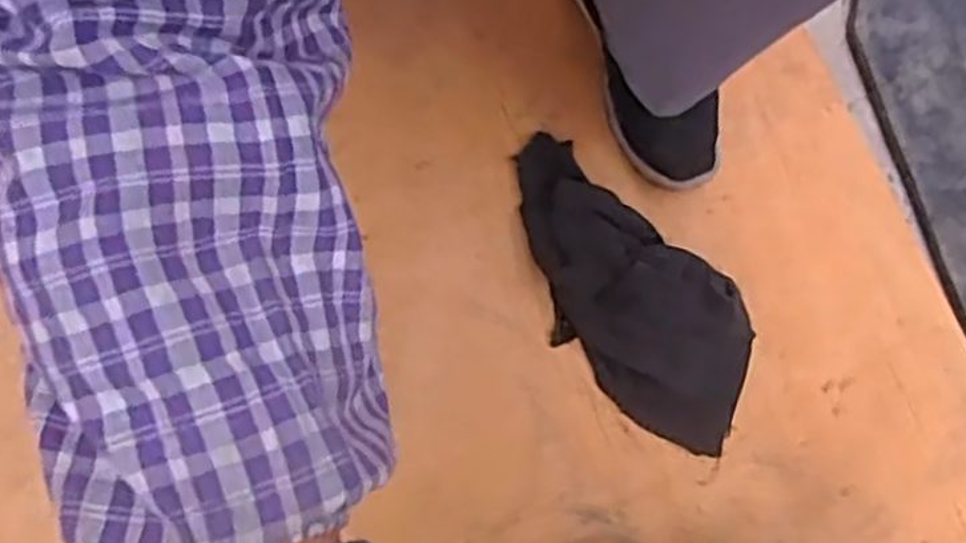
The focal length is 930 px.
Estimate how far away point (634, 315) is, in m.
0.685
